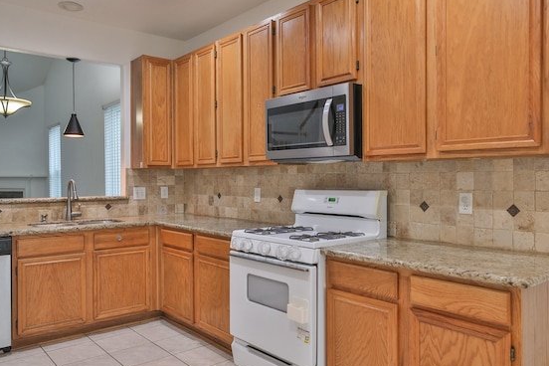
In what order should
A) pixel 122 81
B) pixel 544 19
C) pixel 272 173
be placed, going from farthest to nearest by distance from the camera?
pixel 122 81 → pixel 272 173 → pixel 544 19

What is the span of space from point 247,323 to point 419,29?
1.90 metres

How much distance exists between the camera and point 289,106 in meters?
2.78

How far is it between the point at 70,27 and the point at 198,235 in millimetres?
2235

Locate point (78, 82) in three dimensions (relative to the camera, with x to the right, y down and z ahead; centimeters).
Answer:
(-296, -152, 658)

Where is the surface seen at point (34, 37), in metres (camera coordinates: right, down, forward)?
(-2.02, -1.23, 3.69)

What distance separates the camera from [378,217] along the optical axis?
2.53 meters

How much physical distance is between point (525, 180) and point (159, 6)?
3.03 m

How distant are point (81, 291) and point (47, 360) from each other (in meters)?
0.55

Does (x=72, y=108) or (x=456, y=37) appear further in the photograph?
(x=72, y=108)

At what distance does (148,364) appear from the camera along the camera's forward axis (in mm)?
2879

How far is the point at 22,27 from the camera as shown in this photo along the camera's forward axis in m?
3.62

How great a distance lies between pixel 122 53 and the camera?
13.7ft

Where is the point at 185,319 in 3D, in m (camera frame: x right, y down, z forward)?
(-0.70, 1.08, 3.42)

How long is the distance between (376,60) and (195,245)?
1.89 meters

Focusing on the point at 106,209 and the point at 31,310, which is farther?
the point at 106,209

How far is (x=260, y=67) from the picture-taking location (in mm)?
3098

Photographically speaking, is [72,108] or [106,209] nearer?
[106,209]

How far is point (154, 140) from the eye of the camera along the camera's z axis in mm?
4036

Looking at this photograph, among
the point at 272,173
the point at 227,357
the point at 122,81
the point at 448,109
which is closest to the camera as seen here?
the point at 448,109

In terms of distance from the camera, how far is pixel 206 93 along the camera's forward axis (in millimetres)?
3675

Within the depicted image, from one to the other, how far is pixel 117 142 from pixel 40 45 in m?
1.74

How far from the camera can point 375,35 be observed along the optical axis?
2330 mm
